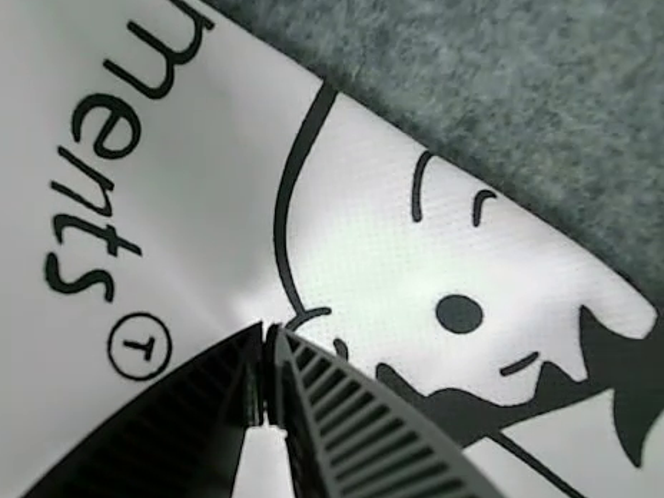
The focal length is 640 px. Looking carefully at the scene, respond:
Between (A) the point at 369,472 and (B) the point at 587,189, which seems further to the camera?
(B) the point at 587,189

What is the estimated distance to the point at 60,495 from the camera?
0.302ft

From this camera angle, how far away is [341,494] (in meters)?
0.094

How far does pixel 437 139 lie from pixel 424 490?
75mm

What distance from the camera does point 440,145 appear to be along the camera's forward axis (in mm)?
143

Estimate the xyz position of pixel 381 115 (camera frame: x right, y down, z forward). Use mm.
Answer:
(11, -29, 143)

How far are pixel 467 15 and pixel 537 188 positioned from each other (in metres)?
0.040

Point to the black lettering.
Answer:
(102,179)

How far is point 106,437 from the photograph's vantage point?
10.5 centimetres

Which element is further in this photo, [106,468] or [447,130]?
[447,130]

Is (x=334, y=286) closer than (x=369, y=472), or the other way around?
(x=369, y=472)

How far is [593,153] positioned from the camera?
0.146m

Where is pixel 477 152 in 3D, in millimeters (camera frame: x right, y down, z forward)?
(31, -21, 142)

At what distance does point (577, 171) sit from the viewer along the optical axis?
14.6 centimetres

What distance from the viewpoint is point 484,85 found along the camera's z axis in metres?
0.139

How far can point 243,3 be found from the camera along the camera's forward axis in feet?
0.422
